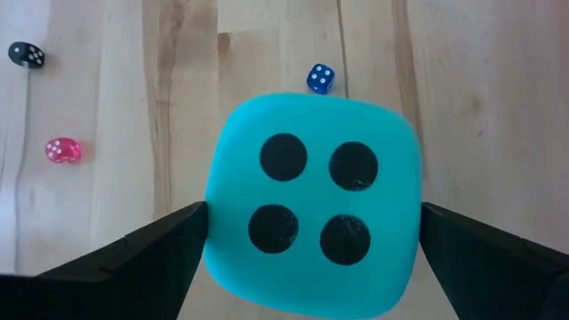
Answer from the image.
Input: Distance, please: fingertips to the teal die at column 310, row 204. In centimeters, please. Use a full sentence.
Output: The separation between the fingertips and the teal die at column 310, row 204 measures 1.2 cm.
